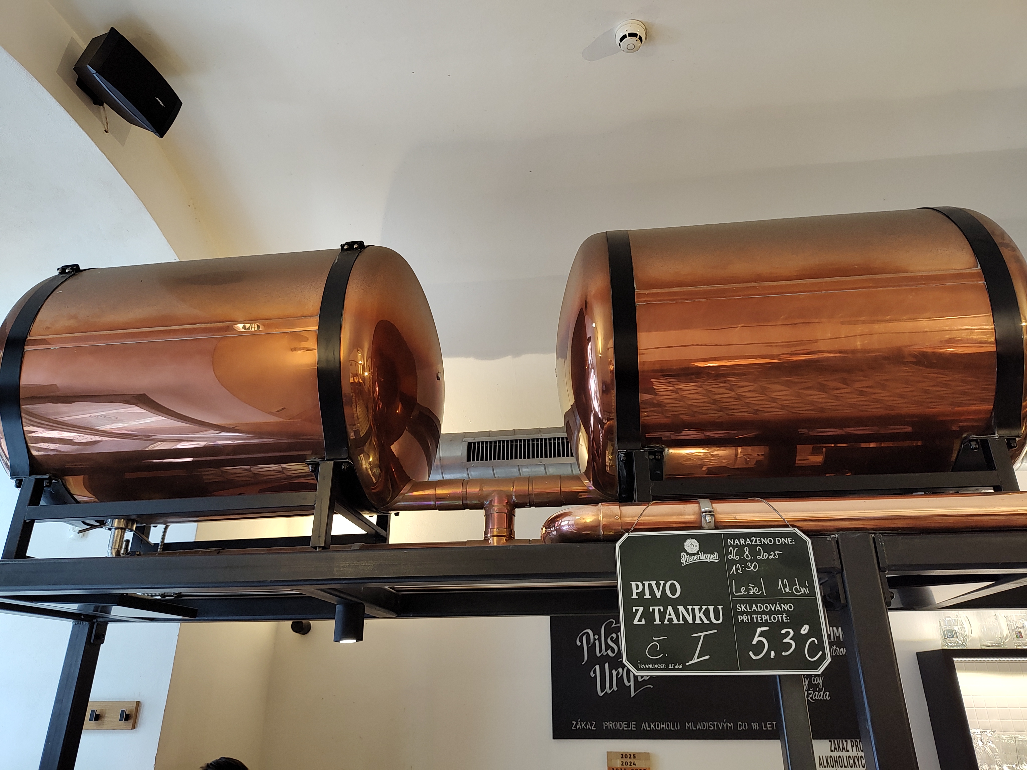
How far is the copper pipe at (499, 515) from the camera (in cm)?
194.2
